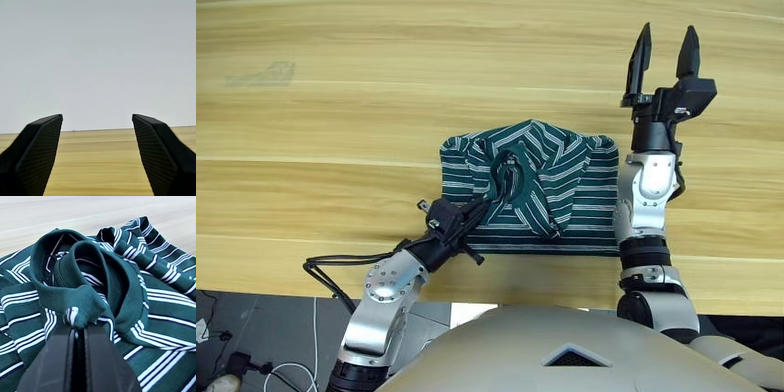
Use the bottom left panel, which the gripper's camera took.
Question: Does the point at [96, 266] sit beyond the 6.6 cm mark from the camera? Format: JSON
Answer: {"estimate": true}

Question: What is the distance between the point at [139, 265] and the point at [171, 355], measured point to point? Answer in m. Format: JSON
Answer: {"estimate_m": 0.110}

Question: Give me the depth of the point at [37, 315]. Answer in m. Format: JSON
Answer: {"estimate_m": 0.117}

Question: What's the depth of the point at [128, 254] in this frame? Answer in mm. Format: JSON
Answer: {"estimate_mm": 216}

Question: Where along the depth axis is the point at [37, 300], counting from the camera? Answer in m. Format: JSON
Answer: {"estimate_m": 0.126}

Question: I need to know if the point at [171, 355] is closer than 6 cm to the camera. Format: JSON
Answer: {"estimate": false}

